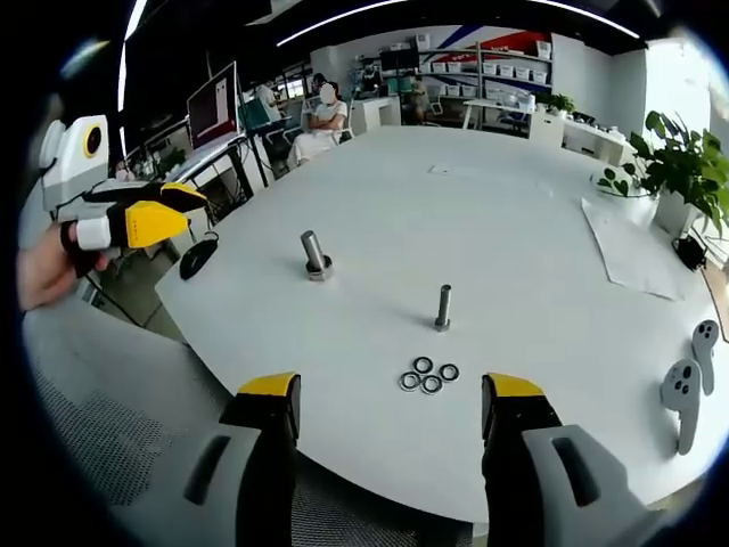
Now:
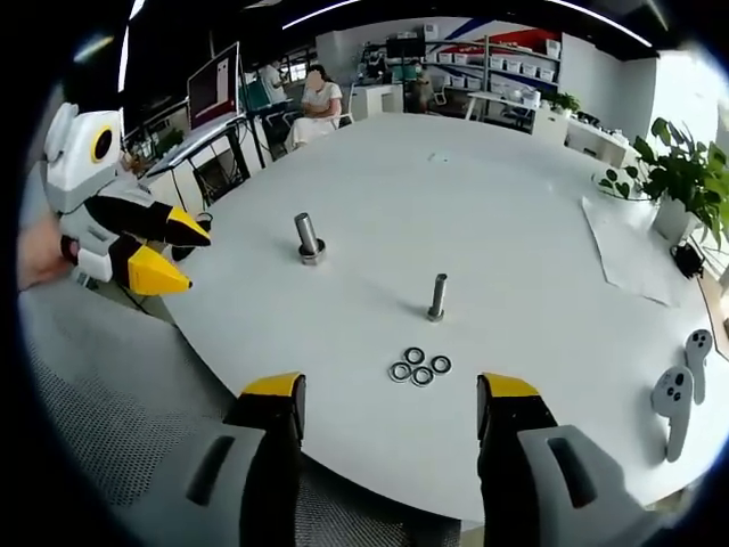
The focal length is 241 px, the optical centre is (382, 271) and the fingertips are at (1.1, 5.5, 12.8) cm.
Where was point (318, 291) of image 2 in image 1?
[325, 306]
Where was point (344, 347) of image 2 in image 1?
[353, 359]
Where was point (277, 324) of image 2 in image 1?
[286, 339]
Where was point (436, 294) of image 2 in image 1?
[442, 304]
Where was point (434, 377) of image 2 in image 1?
[443, 385]
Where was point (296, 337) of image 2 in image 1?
[305, 351]
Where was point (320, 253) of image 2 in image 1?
[327, 269]
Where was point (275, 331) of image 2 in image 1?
[284, 345]
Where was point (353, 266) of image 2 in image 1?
[360, 281]
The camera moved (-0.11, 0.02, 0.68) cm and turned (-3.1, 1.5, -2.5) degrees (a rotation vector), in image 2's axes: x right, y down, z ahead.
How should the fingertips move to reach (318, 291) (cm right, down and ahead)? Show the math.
Same point in image 1: (325, 306)
Lens distortion: small
Corrected for the turn = (325, 306) rotated by (3.1, -1.5, 2.5) degrees = (317, 290)
Disparity in x = 317 - 318 = -1 px, too small to triangulate
Depth: about 27.4 cm
Right of the camera: about -7.5 cm
Down from the camera: about 2.4 cm
Offset = (right, down, depth) - fingertips = (-7.5, 2.4, 27.4) - (1.1, 5.5, 12.8) = (-8.6, -3.1, 14.6) cm
Between the fingers? no
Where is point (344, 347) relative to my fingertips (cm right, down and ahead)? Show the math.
Same point in image 1: (353, 359)
Lens distortion: small
Corrected for the turn = (353, 359) rotated by (3.1, -1.5, 2.5) degrees = (344, 343)
Disparity in y = 343 - 347 = -4 px, too small to triangulate
Depth: about 22.4 cm
Right of the camera: about -3.7 cm
Down from the camera: about 7.4 cm
Offset = (right, down, depth) - fingertips = (-3.7, 7.4, 22.4) - (1.1, 5.5, 12.8) = (-4.8, 1.9, 9.6) cm
Between the fingers? no
